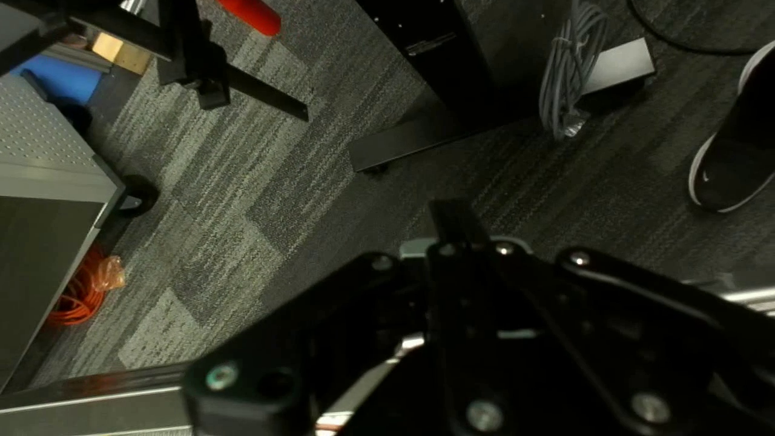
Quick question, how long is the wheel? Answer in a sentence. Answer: I'd say 0.13 meters.
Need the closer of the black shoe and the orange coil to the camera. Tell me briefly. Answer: The black shoe.
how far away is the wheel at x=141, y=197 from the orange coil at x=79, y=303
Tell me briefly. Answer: ~0.41 meters
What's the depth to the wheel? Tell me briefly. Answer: Looks like 1.30 meters.
